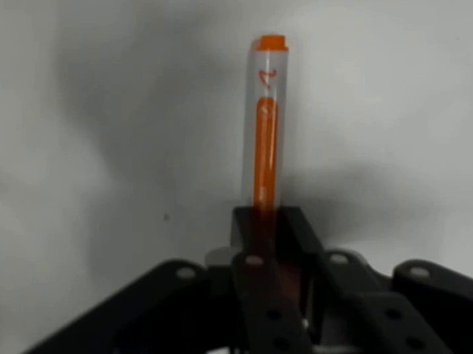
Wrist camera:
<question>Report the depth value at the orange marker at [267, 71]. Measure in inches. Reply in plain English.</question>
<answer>From where the picture was taken, the orange marker at [267, 71] is about 6.3 in away.</answer>
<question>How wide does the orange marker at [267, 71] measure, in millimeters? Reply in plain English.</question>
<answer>The span of the orange marker at [267, 71] from edge to edge is 12 mm.</answer>
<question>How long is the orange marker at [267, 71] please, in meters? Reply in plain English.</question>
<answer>The estimated length of the orange marker at [267, 71] is 0.058 m.</answer>
